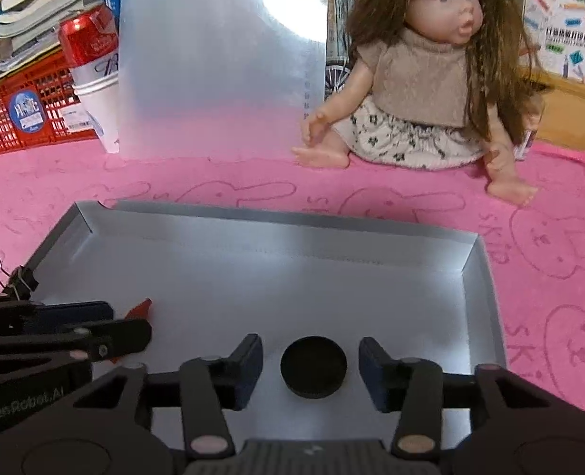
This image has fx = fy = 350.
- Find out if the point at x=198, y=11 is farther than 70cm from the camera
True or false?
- false
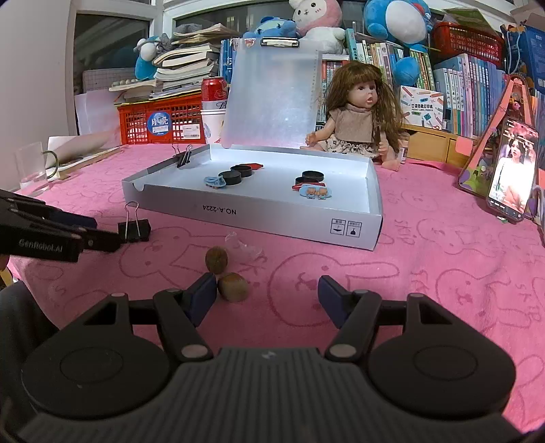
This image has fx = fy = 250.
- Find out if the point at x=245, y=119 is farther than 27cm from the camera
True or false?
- true
